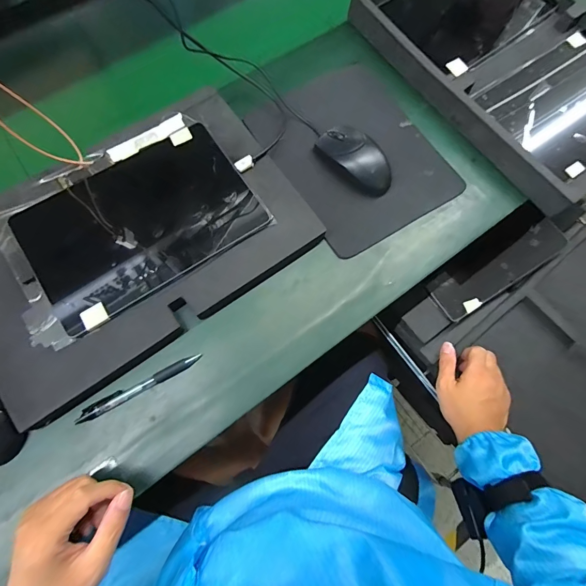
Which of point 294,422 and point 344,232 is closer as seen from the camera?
point 344,232

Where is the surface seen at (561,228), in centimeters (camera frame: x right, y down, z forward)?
(46.8, -11.2, 61.8)

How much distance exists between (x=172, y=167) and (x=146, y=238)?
0.537ft

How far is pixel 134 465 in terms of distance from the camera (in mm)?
365

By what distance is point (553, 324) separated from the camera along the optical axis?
0.591 meters

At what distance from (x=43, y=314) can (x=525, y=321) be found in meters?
0.687

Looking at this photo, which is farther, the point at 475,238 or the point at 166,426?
the point at 475,238

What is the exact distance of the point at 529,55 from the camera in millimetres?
520

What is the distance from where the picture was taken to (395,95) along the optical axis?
0.517 m

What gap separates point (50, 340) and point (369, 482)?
40.4 centimetres

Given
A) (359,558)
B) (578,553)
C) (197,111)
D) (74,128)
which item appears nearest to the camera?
(359,558)

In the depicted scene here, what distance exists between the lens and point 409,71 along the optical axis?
506mm

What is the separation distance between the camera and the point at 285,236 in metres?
0.424

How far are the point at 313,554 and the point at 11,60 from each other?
0.787 metres

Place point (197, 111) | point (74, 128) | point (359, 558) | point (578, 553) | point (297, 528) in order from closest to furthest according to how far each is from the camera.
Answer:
point (359, 558), point (297, 528), point (578, 553), point (197, 111), point (74, 128)

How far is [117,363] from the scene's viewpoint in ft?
1.216

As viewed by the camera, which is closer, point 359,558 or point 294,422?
point 359,558

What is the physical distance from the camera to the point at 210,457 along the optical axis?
0.918 m

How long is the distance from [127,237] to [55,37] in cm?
34.0

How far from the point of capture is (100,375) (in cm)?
36.6

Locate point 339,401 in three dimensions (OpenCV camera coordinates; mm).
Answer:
(75, 174, 567)

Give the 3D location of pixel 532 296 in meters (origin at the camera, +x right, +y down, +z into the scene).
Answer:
(0.395, 0.006, 0.585)

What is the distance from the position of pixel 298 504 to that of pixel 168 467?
17.9cm
